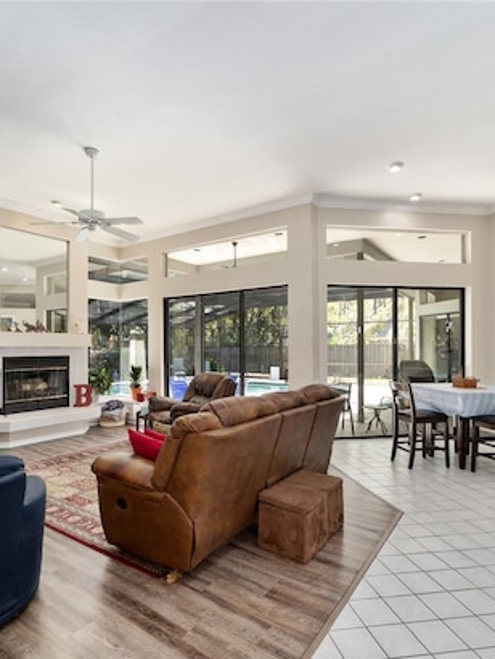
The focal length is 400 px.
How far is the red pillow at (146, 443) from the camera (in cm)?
272.1
